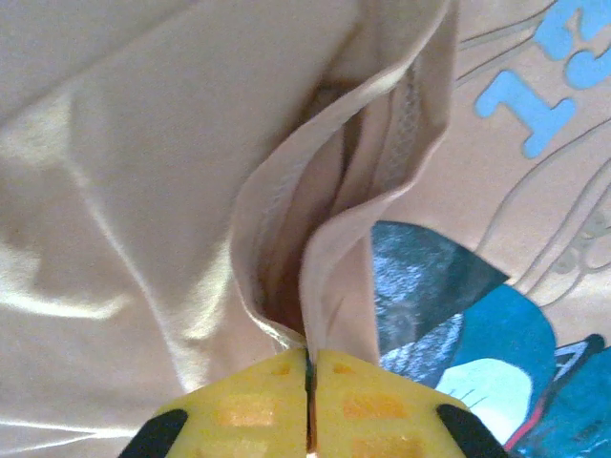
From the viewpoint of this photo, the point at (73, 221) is 9.5 centimeters away.
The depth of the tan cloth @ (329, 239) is 10.3 centimeters.
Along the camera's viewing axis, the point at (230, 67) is 8.6 centimeters out.
